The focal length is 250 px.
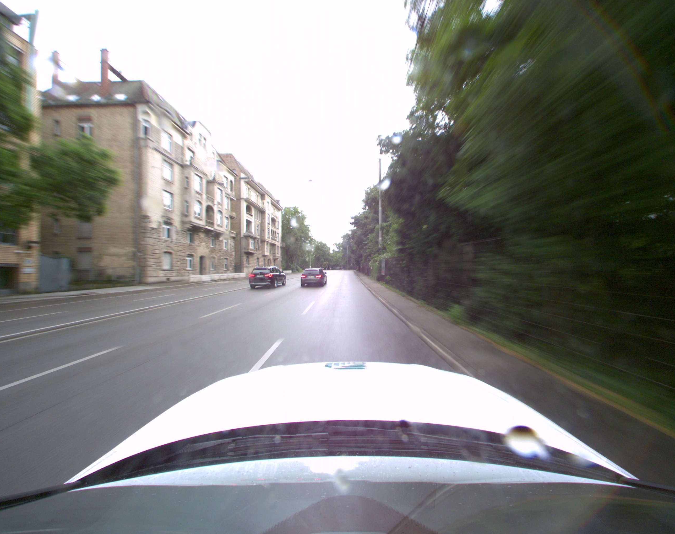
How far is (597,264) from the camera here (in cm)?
290

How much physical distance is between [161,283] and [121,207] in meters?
8.30

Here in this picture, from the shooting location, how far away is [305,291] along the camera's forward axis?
1597cm

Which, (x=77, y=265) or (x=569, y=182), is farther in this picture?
(x=77, y=265)

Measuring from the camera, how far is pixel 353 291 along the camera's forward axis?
15552 millimetres

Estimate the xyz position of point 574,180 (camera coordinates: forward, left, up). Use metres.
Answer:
(2.19, -2.09, 0.75)

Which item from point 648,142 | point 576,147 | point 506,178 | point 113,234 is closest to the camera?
point 648,142

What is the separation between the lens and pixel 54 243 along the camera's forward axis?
26.2 meters

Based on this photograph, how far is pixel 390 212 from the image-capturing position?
396 inches

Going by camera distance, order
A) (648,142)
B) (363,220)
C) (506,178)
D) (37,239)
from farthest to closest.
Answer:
(363,220)
(37,239)
(506,178)
(648,142)

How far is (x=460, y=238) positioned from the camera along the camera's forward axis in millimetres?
7602

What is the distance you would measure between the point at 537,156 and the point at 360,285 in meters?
18.3

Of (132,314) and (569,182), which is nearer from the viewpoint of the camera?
(569,182)

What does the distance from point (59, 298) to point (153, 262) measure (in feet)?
38.1

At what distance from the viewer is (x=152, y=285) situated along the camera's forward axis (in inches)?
998

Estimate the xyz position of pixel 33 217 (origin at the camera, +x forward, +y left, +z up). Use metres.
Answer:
(16.40, 19.12, 3.09)

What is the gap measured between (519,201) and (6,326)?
1243 centimetres

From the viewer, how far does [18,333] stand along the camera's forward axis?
6.25 meters

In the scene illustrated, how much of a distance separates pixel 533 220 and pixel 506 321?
2954 mm

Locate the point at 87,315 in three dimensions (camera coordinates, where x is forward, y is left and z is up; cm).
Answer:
(867, 833, -160)

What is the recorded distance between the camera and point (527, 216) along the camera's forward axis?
9.27ft

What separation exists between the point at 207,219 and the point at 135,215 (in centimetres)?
1082

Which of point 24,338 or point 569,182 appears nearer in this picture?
point 569,182
